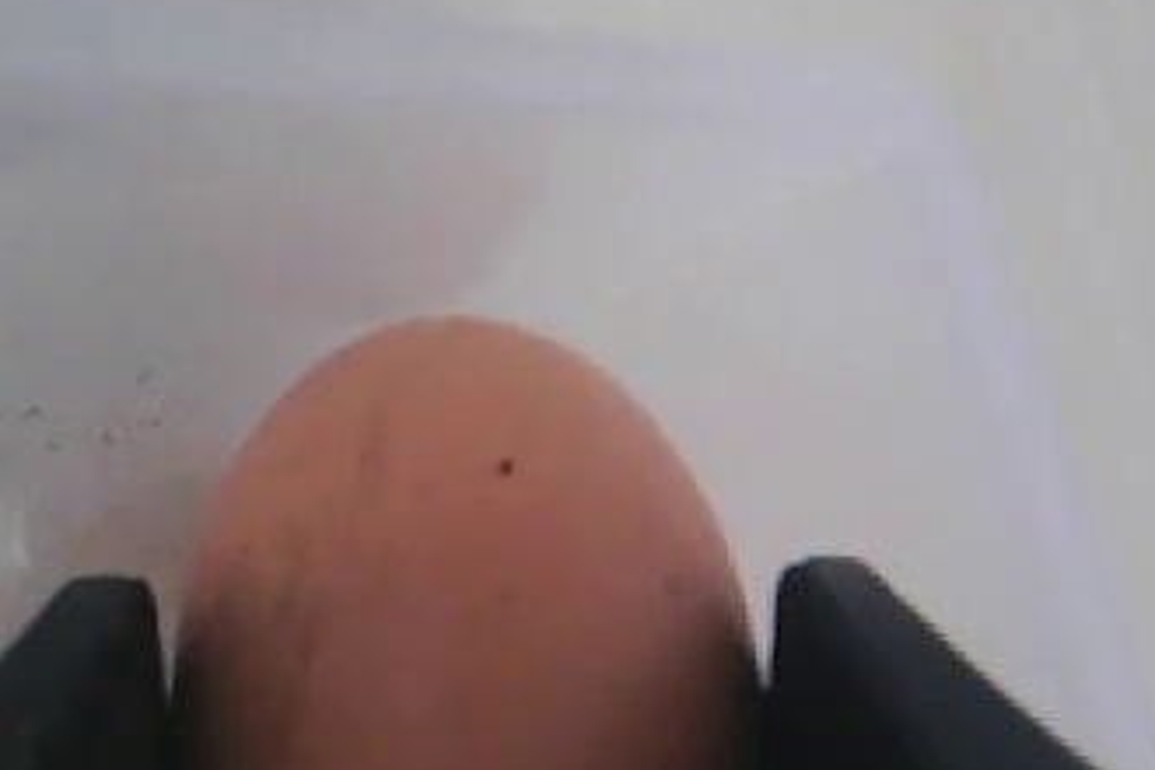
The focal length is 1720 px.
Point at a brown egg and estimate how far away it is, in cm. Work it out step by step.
Pixel: (463, 680)
Edges: (180, 722), (750, 722)
Apparent size = 750 - 180 = 570 px
Physical size ~ 3.6 cm
Distance from the camera = focal length * physical size / apparent size = 1720 * 3.6 / 570 = 10.9 cm
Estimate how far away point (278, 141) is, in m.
0.17
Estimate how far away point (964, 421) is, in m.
0.22
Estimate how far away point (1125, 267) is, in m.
0.26
